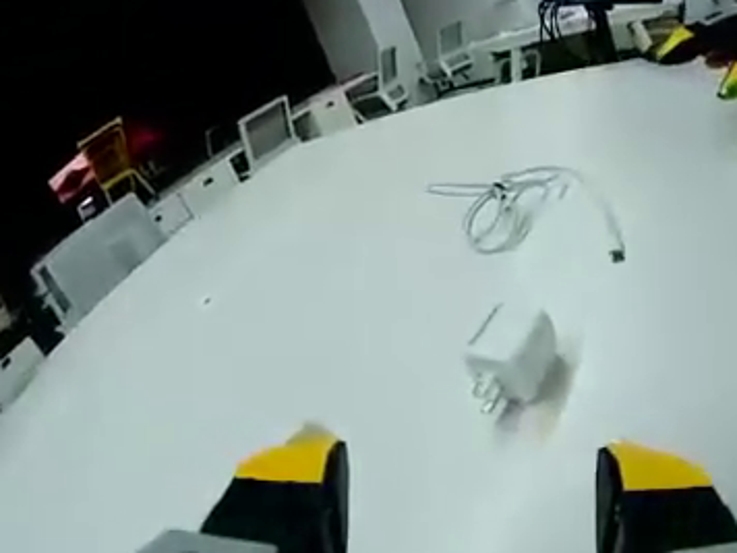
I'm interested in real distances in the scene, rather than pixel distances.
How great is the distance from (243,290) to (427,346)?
31.0 cm

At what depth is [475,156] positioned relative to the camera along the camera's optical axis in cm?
54.1

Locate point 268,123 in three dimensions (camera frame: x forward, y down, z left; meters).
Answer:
(2.635, -0.951, 0.675)

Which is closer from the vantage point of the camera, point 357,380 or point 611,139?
point 357,380

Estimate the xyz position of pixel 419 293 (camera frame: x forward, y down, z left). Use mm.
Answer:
(343, 13, -40)

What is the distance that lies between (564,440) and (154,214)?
8.018 ft

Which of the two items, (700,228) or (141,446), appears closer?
(700,228)

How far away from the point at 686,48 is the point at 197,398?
22.47 inches

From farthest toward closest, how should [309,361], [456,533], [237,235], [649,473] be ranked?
[237,235] → [309,361] → [456,533] → [649,473]

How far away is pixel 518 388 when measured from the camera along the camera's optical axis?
0.670ft

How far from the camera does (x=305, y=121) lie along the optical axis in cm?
292.4

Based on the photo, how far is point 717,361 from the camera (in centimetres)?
15.8

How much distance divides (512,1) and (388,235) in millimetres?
2213

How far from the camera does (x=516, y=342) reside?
0.654 ft

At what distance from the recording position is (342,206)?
2.032ft

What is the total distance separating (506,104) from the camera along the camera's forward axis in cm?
69.8

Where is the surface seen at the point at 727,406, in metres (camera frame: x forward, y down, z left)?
(0.139, 0.064, -0.153)

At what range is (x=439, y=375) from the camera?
0.26 metres

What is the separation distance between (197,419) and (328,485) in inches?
11.74

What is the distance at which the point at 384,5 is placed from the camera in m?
3.64

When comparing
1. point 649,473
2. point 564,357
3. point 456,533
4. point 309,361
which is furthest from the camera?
point 309,361

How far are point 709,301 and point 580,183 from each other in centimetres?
20.1

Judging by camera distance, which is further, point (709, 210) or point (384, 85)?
point (384, 85)
